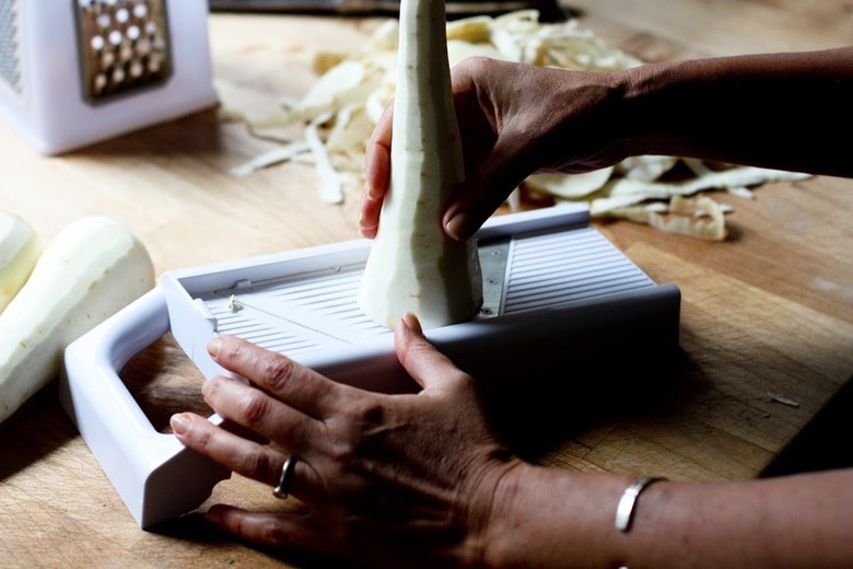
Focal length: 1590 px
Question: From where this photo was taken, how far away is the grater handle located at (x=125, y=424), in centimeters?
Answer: 81.3

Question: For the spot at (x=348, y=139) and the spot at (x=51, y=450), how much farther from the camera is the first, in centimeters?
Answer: 30.2

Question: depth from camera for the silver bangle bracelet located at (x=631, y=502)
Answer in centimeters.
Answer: 75.0

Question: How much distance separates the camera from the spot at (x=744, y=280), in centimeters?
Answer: 102.0

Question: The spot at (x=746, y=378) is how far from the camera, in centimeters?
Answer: 92.3

